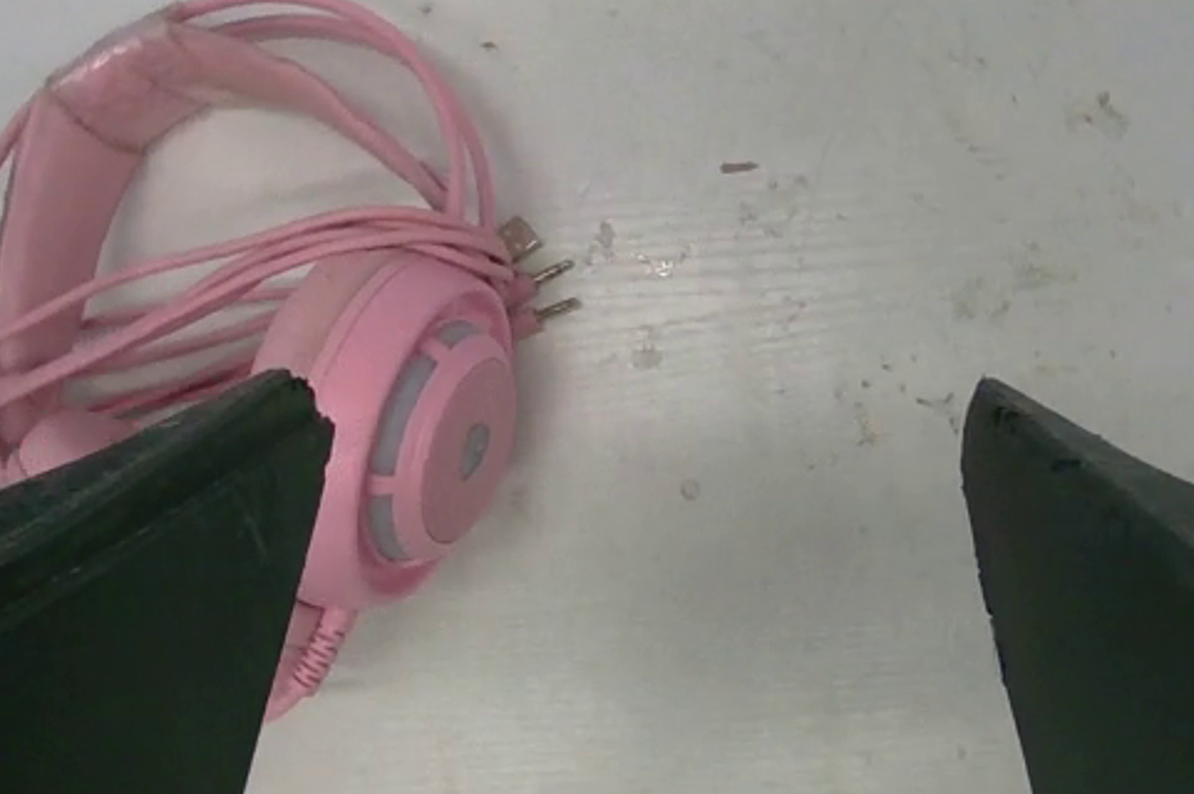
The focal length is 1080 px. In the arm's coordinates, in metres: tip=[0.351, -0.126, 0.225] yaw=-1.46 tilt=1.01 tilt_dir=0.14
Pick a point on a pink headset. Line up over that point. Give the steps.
Pink headset: at (400, 321)
Spot straight below the gripper: (690, 405)
Error right in the picture ≈ -0.071 m
Error up in the picture ≈ 0.020 m
Picture right, in the arm's axes = (cos(yaw), sin(yaw)) = (cos(-1.46), sin(-1.46)) = (0.111, -0.994)
Picture up, in the arm's axes = (-sin(yaw), cos(yaw)) = (0.994, 0.111)
Move = error right * picture right + error up * picture up = -0.071 * (0.111, -0.994) + 0.020 * (0.994, 0.111) = (0.012, 0.073) m
New position = tip + move = (0.351, -0.126) + (0.012, 0.073) = (0.363, -0.053) m
Distance to move = sqrt(0.012^2 + 0.073^2) = 0.074 m
Lined up before moving (within 0.02 m)? 0.074 >= 0.02, so no
